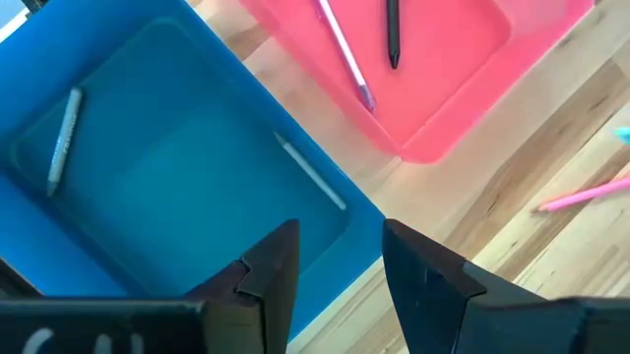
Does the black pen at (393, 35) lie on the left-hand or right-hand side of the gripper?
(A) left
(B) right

B

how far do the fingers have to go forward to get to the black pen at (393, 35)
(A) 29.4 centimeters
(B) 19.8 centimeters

B

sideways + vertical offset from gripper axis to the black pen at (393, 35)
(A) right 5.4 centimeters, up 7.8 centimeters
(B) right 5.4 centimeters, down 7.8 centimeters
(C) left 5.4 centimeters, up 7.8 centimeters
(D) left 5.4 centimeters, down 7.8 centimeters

A

